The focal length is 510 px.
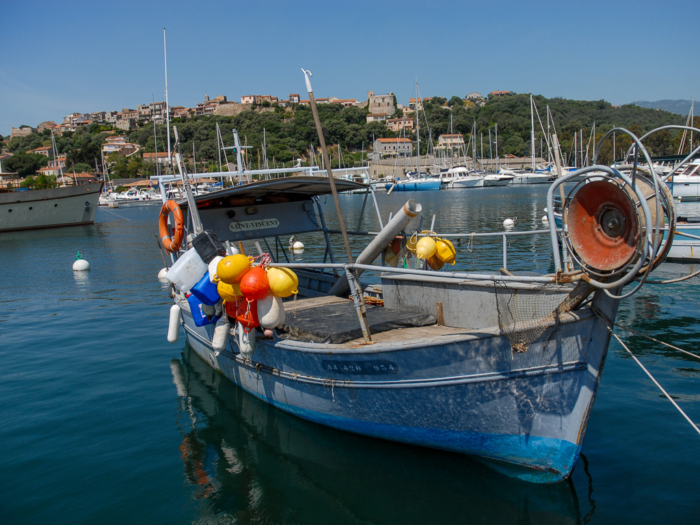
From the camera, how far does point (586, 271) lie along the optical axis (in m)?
4.52

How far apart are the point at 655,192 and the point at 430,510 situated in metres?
3.81

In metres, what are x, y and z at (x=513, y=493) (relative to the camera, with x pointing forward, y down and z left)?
(5.57, 2.54, -1.79)

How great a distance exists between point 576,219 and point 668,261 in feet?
56.8

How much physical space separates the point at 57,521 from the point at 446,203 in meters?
52.6

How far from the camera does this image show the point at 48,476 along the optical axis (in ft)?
21.6

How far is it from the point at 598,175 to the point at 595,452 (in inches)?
148

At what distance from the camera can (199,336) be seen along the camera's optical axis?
31.8ft

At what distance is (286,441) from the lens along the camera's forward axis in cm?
719

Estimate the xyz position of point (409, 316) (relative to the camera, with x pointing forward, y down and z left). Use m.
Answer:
(7.05, 0.75, -0.82)

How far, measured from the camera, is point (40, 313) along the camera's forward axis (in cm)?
1559

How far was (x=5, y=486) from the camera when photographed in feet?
21.1

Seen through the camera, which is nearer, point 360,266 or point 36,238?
point 360,266

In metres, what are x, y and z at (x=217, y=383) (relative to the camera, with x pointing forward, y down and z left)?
(9.58, 2.26, 2.46)

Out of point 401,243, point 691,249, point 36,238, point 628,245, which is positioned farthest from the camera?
point 36,238

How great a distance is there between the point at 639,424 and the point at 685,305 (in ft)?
24.1

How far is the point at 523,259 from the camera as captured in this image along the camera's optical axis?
19.6 m

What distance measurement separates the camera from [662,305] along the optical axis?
12787 millimetres

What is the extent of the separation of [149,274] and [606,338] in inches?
785

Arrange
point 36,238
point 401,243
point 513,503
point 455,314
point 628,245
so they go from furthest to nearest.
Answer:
point 36,238, point 401,243, point 455,314, point 513,503, point 628,245

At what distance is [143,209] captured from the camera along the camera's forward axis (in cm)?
7670

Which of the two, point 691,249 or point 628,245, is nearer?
point 628,245

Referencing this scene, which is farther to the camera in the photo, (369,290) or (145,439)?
(369,290)
